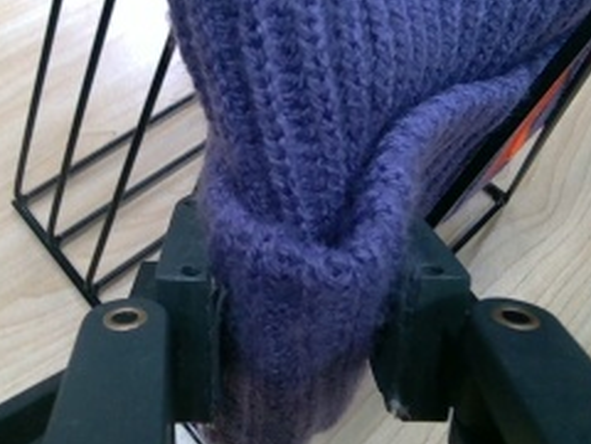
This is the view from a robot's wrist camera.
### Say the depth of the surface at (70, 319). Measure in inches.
~8.7 inches

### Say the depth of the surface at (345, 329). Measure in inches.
~3.0 inches

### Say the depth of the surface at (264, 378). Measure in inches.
~3.2 inches

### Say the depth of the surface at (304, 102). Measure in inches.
~2.6 inches

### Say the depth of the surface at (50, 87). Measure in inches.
~11.3 inches

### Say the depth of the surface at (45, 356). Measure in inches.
~8.4 inches

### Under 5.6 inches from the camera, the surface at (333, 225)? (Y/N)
Y

